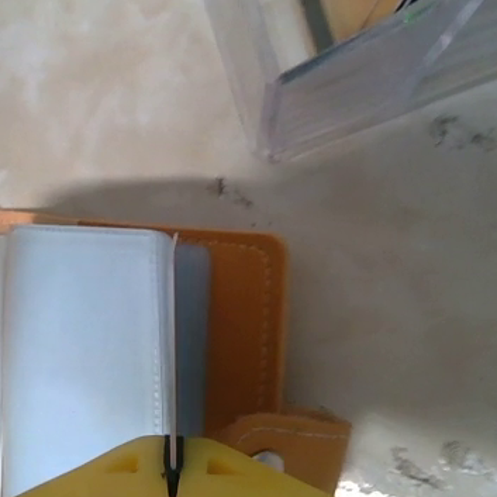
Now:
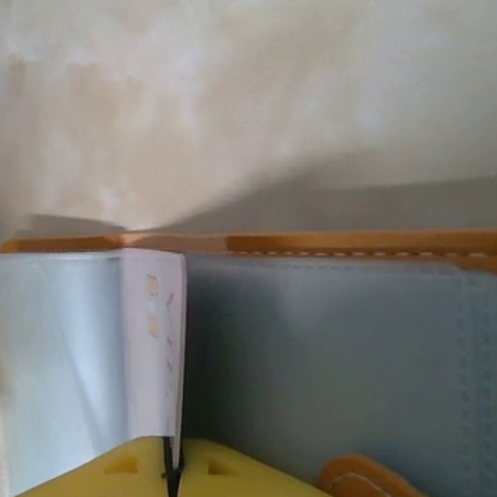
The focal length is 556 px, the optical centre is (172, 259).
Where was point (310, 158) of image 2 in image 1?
[108, 132]
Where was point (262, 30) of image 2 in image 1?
[87, 49]
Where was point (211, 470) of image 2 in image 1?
on the gripper
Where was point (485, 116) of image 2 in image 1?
[196, 124]
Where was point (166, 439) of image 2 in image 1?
on the gripper
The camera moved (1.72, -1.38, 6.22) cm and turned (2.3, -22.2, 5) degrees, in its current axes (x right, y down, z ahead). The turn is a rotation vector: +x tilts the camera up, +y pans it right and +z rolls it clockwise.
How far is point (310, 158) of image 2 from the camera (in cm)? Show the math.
Same point in image 1: (108, 132)
Lens distortion: small
With the camera's turn undone = (108, 132) rotated by (-2.3, 22.2, -5) degrees = (317, 149)
Parallax in y = 149 − 158 = -9 px, too small to triangulate
Depth by eye ≈ 9.2 cm
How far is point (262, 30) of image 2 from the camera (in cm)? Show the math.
Same point in image 1: (87, 49)
Lens distortion: small
With the camera's turn undone = (87, 49) rotated by (-2.3, 22.2, -5) degrees = (288, 71)
Parallax in y = 71 − 30 = 41 px
Pixels from centre = 71 − 259 = -188 px
Depth = (focal length × move down − pixels from centre × move ahead) ÷ parallax = (556 × (-1.38) − (-188) × 6.22) ÷ 41 = (-767.28 − (-1169.36)) ÷ 41 = 402.08 ÷ 41 = 9.8 cm
